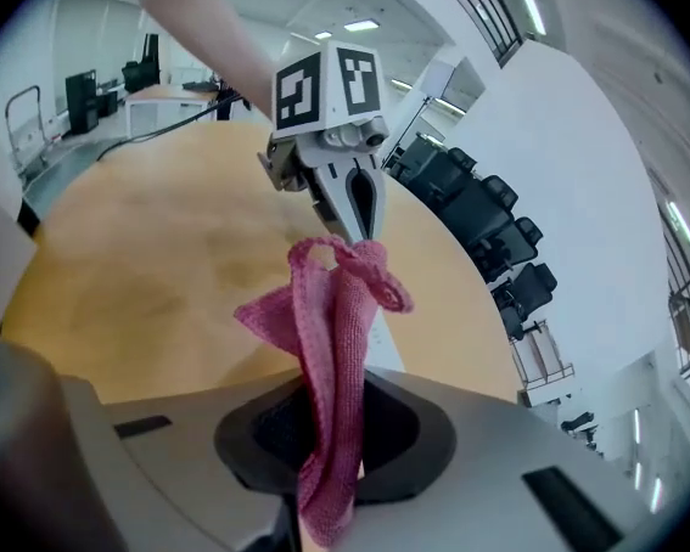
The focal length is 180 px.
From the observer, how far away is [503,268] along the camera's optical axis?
1.61 m

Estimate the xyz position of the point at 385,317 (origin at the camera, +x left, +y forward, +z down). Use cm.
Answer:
(-5.2, 23.4, 5.5)

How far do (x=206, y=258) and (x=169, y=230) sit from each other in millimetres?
63

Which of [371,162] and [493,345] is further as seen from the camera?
[493,345]

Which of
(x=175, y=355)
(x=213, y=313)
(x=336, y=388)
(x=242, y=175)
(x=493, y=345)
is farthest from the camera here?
(x=493, y=345)

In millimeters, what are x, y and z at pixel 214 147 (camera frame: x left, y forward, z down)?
(264, 282, -264)

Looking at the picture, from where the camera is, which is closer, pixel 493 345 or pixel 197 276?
pixel 197 276

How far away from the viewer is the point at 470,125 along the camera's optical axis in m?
2.11

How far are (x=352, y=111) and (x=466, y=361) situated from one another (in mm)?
378

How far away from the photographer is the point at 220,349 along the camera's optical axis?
0.13m

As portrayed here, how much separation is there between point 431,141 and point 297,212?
8.418 feet

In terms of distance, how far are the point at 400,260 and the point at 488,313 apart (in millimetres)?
341

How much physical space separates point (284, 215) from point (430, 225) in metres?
0.50

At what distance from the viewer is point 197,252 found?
162 mm

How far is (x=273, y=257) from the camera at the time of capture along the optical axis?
20.6cm

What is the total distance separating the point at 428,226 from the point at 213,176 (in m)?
0.59

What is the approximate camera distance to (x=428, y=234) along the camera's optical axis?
517 mm

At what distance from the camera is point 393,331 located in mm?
228

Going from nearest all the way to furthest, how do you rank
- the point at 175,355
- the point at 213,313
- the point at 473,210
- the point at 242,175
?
the point at 175,355 → the point at 213,313 → the point at 242,175 → the point at 473,210

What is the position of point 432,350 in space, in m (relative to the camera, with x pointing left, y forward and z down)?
(-0.127, 0.244, 0.108)

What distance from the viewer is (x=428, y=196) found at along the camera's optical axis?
1.50m

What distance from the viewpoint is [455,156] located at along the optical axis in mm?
1691

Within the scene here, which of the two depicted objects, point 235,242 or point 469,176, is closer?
point 235,242
